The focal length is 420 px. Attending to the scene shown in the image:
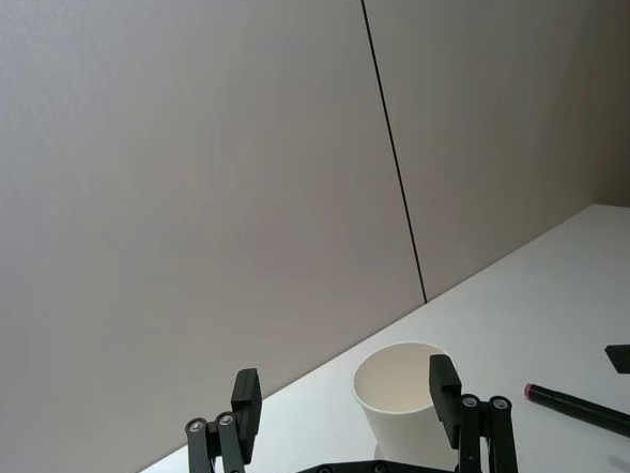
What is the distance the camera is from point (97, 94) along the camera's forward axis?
39.2 centimetres

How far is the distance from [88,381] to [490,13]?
0.677m

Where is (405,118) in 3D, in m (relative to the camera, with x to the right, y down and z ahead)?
(0.120, -0.155, 0.550)

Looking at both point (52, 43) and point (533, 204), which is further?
point (533, 204)

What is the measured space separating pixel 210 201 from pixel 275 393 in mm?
255

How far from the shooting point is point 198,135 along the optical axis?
44.0 cm

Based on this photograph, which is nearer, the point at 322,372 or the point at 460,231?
the point at 322,372

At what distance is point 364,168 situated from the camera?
53.7 centimetres

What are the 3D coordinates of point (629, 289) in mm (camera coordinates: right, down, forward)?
(412, 69, 537)

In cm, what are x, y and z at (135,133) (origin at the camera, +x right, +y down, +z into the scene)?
(-17.5, -10.1, 41.3)

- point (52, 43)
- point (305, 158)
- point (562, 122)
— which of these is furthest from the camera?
point (562, 122)

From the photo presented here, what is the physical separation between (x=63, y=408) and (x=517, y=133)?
2.284 feet

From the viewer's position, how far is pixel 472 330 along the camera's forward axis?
53.9cm

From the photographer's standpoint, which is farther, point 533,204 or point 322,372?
point 533,204

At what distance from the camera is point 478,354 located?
49.4 cm

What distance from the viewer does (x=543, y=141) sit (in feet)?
2.223

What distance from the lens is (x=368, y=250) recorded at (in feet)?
1.860

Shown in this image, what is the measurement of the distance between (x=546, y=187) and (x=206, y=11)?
59.5 centimetres

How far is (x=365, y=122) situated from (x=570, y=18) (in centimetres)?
40.9

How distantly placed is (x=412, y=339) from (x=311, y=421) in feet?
0.560

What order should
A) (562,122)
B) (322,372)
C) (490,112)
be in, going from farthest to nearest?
(562,122), (490,112), (322,372)

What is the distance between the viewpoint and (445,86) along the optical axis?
1.858 feet

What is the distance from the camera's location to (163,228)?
44.3 cm
